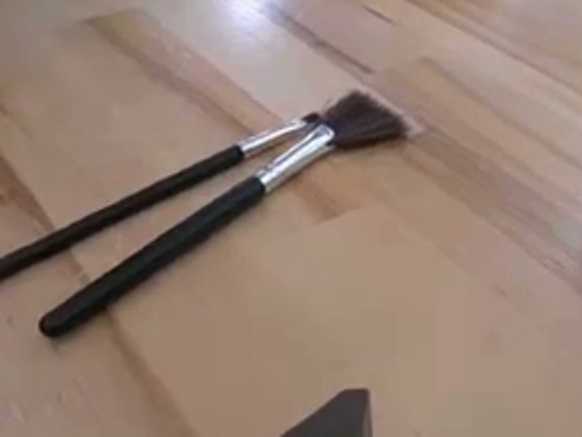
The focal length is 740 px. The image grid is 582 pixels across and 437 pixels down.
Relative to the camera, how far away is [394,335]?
199 mm

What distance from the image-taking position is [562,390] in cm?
17.8

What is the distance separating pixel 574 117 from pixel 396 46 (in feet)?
0.308

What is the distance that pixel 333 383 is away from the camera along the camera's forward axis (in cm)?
18.8

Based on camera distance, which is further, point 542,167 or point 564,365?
point 542,167

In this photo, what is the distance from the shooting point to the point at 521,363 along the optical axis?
0.187 meters

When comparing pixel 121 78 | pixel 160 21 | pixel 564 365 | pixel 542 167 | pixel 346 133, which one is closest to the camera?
pixel 564 365

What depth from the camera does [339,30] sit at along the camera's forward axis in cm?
36.0

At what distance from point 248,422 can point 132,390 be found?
3.2 centimetres

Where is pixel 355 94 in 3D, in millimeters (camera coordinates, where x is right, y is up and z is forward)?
(27, 49, 302)

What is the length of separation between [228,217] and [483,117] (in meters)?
0.112

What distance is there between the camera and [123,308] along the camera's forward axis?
0.715ft

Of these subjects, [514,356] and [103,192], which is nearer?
[514,356]

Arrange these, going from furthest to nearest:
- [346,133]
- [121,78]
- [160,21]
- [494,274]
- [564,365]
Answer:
[160,21], [121,78], [346,133], [494,274], [564,365]

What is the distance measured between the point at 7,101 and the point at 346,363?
0.645 ft

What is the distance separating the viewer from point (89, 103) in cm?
31.5

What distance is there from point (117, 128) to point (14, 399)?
0.427 feet

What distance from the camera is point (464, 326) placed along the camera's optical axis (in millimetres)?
199

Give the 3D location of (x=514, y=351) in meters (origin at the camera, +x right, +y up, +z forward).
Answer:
(0.060, -0.036, 0.190)

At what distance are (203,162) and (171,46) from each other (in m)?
0.105

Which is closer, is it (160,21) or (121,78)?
(121,78)

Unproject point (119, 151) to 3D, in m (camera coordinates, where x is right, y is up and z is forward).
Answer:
(-0.060, 0.023, 0.285)

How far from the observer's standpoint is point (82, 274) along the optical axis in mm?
232
